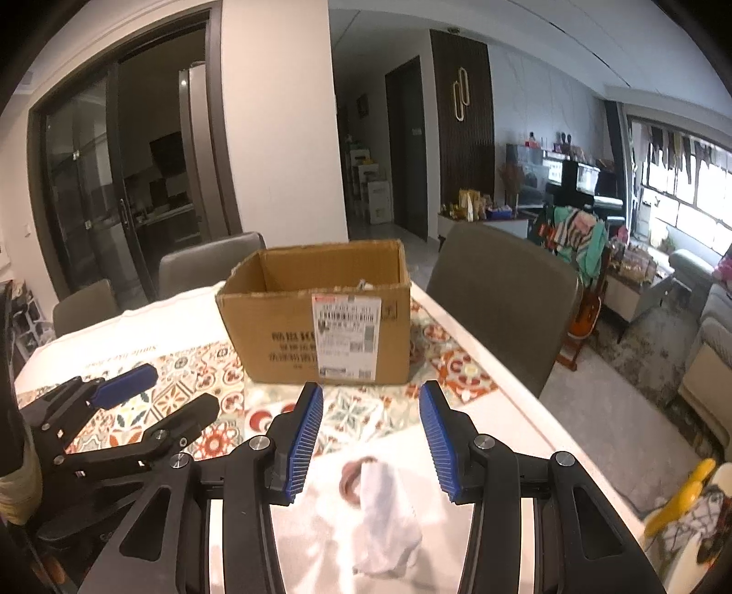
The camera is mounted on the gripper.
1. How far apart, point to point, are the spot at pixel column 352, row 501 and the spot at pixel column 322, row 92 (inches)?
63.5 inches
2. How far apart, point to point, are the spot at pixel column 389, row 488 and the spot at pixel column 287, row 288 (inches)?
13.1 inches
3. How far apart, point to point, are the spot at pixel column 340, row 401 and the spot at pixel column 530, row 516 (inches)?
10.5 inches
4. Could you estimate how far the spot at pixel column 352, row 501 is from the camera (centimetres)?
23.3 centimetres
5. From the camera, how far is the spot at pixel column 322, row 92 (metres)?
1.107 metres
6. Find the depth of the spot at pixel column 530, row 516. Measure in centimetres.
19.2 centimetres
